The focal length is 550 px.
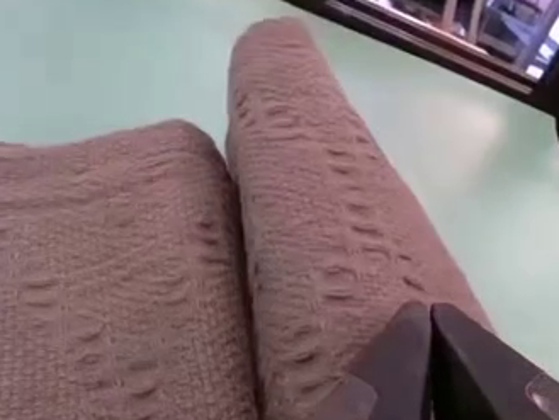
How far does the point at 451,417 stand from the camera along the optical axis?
81 millimetres

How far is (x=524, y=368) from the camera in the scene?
7.0 centimetres

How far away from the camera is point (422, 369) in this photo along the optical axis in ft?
0.239

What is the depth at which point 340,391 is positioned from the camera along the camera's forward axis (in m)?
0.068

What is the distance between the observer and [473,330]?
8.6 cm

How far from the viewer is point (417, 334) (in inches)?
3.37

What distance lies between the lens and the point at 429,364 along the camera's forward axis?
3.08 inches
